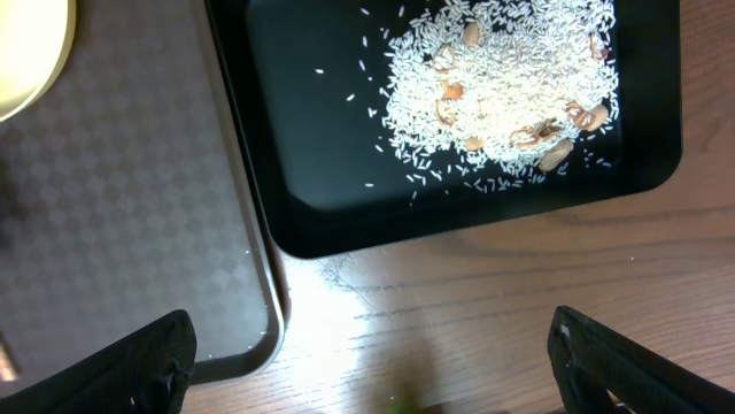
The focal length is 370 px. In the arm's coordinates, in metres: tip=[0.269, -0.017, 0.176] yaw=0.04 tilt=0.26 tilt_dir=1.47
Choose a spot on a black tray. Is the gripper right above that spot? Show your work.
Black tray: pixel (310, 132)
Where the gripper would land: (356, 209)
Gap right in the image ≈ -0.033 m
Gap up in the image ≈ 0.056 m
Image right, in the arm's axes = (cos(yaw), sin(yaw)) = (cos(0.04), sin(0.04)) = (0.999, 0.040)
Image up, in the arm's axes = (-sin(yaw), cos(yaw)) = (-0.040, 0.999)
Move = gap right × image right + gap up × image up = -0.033 × (0.999, 0.040) + 0.056 × (-0.040, 0.999) = (-0.035, 0.055) m
Goal = tip + move = (0.269, -0.017) + (-0.035, 0.055) = (0.234, 0.038) m
Length of the move = √((-0.035)² + 0.055²) = 0.065 m
Lined up (within 0.02 m)? 0.065 ≥ 0.02, so no
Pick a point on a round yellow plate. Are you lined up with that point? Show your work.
Round yellow plate: pixel (37, 21)
Where the gripper would land: (356, 209)
Gap right in the image ≈ -0.212 m
Gap up in the image ≈ 0.129 m
Image right, in the arm's axes = (cos(yaw), sin(yaw)) = (cos(0.04), sin(0.04)) = (0.999, 0.040)
Image up, in the arm's axes = (-sin(yaw), cos(yaw)) = (-0.040, 0.999)
Move = gap right × image right + gap up × image up = -0.212 × (0.999, 0.040) + 0.129 × (-0.040, 0.999) = (-0.217, 0.120) m
Goal = tip + move = (0.269, -0.017) + (-0.217, 0.120) = (0.052, 0.103) m
Length of the move = √((-0.217)² + 0.120²) = 0.248 m
Lined up (within 0.02 m)? 0.248 ≥ 0.02, so no
